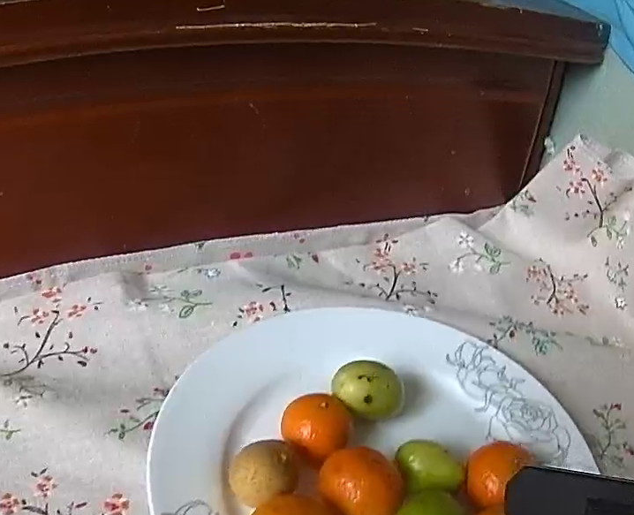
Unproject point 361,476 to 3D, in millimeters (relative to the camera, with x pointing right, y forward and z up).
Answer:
(18, 236, -80)

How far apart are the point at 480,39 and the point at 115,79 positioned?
198mm

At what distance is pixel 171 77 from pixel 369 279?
0.165 meters

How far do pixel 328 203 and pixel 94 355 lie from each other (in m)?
0.167

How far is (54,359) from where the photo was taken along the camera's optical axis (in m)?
0.299

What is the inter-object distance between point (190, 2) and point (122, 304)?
153 mm

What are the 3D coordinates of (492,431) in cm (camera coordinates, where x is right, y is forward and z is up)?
(8.6, 30.0, -7.9)

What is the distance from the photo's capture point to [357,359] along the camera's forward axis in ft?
1.059

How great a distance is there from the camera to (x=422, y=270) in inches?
16.09

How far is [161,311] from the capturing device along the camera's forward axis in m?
0.322

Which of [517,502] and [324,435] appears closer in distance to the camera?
[517,502]

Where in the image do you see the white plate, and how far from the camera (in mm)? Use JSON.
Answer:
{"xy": [197, 435], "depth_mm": 262}

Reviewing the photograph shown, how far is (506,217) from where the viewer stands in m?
0.457

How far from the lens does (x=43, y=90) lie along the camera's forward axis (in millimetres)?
274

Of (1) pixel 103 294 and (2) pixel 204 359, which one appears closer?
(2) pixel 204 359

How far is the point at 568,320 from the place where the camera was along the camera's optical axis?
1.303 feet

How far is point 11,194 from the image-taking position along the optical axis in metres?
0.297

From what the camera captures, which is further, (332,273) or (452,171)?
(452,171)
